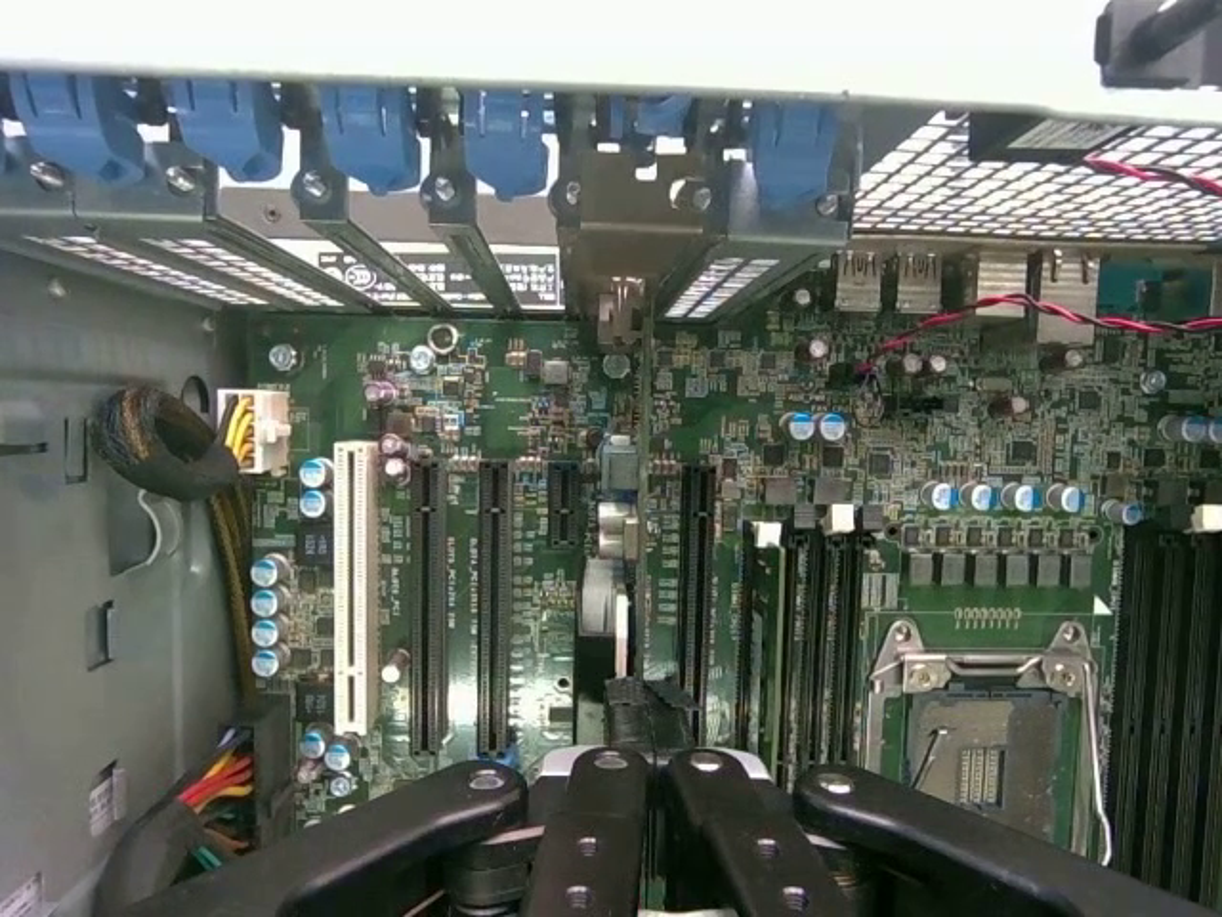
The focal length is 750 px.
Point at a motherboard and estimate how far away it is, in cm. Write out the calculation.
Pixel: (774, 514)
Endpoints: (255, 538), (1129, 575)
Size in pixels = sqrt((1129 - 255)**2 + (575 - 538)**2) = 875 px
Real size ~ 27.5 cm
Distance from the camera = focal length * real size / size in pixels = 750 * 27.5 / 875 = 23.6 cm
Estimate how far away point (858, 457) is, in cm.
23.4
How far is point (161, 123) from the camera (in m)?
0.113
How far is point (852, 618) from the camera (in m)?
0.235
